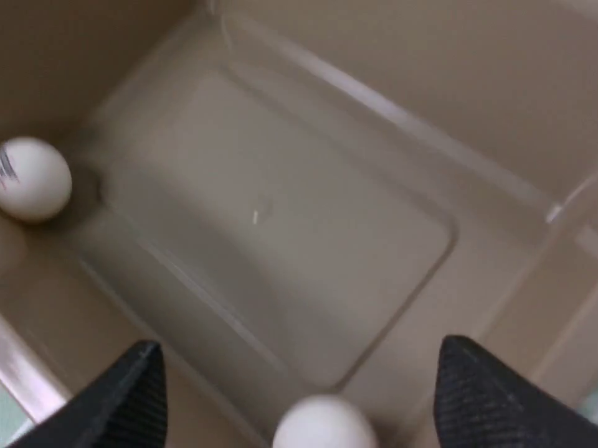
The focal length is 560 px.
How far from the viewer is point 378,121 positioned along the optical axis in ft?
0.897

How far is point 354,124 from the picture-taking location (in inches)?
10.85

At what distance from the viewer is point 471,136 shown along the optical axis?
261 millimetres

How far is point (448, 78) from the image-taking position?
0.263 meters

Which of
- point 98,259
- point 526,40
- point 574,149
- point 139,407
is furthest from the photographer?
point 98,259

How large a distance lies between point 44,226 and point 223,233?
0.094 m

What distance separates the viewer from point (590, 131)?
0.747ft

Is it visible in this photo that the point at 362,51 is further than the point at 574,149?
Yes

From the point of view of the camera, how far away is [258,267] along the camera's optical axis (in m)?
0.255

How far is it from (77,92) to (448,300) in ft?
0.696

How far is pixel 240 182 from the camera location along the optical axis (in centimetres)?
27.4

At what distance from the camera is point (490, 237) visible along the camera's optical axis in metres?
0.242

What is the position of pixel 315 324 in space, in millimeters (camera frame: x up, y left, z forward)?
(-43, -7, 241)

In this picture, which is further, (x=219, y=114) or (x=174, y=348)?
(x=219, y=114)

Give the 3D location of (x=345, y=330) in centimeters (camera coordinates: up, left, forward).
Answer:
(-4.5, -1.9, 23.8)

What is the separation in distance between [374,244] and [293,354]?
5.9cm

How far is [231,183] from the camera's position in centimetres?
27.5

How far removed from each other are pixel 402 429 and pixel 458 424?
12.2 centimetres

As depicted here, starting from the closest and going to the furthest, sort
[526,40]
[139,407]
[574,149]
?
1. [139,407]
2. [526,40]
3. [574,149]

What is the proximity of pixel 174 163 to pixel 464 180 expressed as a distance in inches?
5.53

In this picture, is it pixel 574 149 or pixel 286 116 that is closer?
pixel 574 149

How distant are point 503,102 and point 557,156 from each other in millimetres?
32

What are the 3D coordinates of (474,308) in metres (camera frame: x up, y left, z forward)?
(-0.035, -0.071, 0.232)
